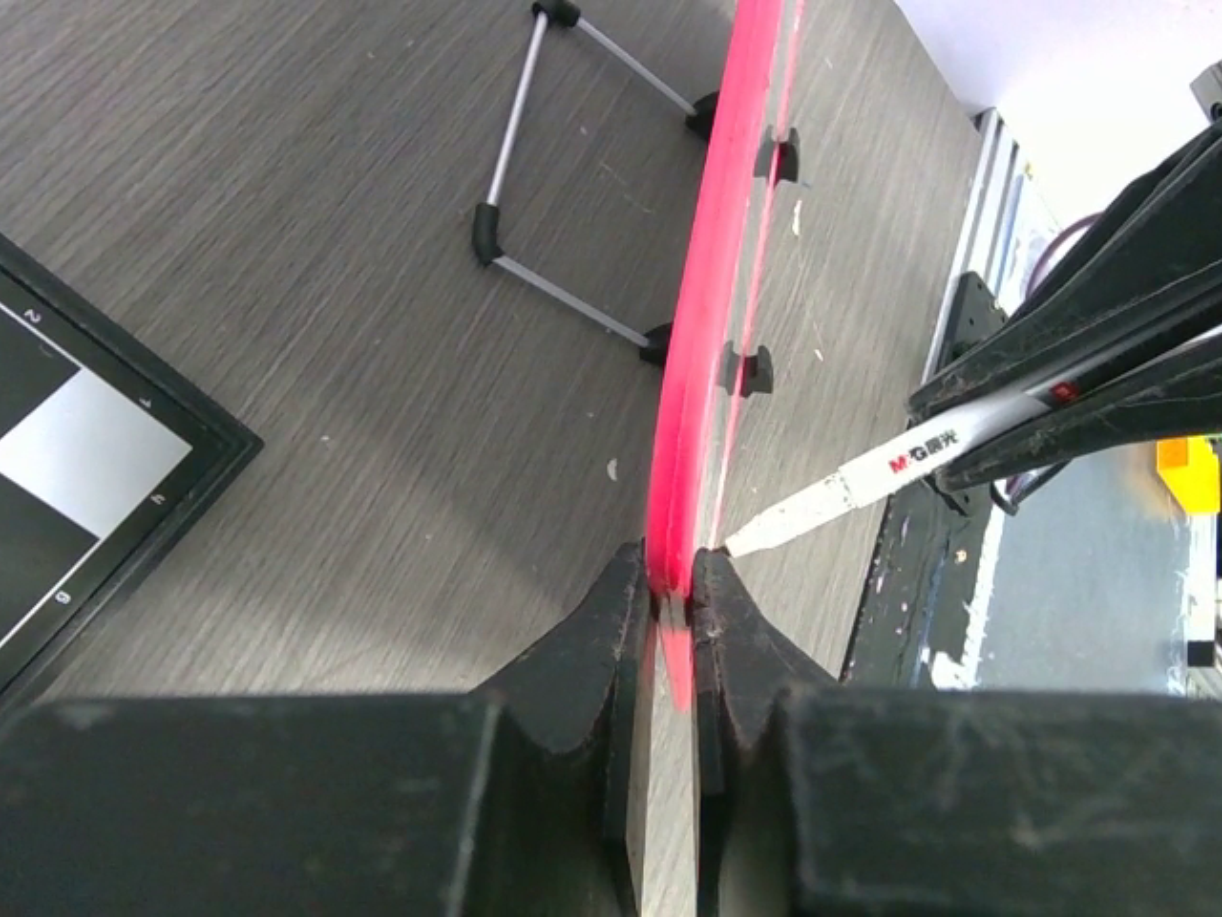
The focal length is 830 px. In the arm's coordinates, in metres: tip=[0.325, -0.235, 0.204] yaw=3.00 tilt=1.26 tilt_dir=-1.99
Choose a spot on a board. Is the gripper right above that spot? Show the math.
Board: at (54, 457)
Spot straight below the gripper: (322, 630)
Gap right in the picture ~ -0.086 m
Gap up in the picture ~ 0.040 m
Picture right, in the arm's axes = (cos(yaw), sin(yaw)) = (cos(3.00), sin(3.00)) = (-0.990, 0.141)
Picture up, in the arm's axes = (-sin(yaw), cos(yaw)) = (-0.141, -0.990)
Move = gap right * picture right + gap up * picture up = -0.086 * (-0.990, 0.141) + 0.040 * (-0.141, -0.990) = (0.079, -0.052) m
New position = tip + move = (0.325, -0.235) + (0.079, -0.052) = (0.404, -0.287) m
Length of the move = sqrt(0.079**2 + (-0.052)**2) = 0.095 m
Lined up (within 0.02 m)? 0.095 >= 0.02, so no
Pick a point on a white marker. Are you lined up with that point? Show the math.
White marker: at (953, 430)
Spot straight below the gripper: (322, 630)
Gap right in the picture ~ 0.053 m
Gap up in the picture ~ 0.030 m
Picture right, in the arm's axes = (cos(yaw), sin(yaw)) = (cos(3.00), sin(3.00)) = (-0.990, 0.141)
Picture up, in the arm's axes = (-sin(yaw), cos(yaw)) = (-0.141, -0.990)
Move = gap right * picture right + gap up * picture up = 0.053 * (-0.990, 0.141) + 0.030 * (-0.141, -0.990) = (-0.057, -0.022) m
New position = tip + move = (0.325, -0.235) + (-0.057, -0.022) = (0.268, -0.257) m
Length of the move = sqrt((-0.057)**2 + (-0.022)**2) = 0.061 m
Lined up (within 0.02 m)? 0.061 >= 0.02, so no
